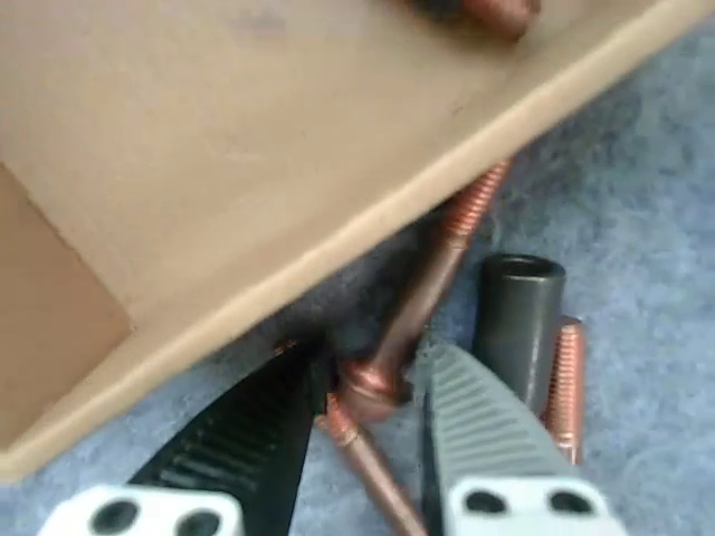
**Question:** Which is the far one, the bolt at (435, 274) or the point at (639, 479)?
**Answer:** The point at (639, 479)

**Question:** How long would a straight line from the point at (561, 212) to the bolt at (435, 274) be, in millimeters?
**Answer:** 31 mm

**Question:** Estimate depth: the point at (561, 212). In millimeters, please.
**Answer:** 111 mm

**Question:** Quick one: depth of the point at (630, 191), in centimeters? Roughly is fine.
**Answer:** 11 cm

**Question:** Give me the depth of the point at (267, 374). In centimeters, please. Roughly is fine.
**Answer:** 11 cm

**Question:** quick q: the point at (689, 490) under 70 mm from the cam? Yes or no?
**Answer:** No

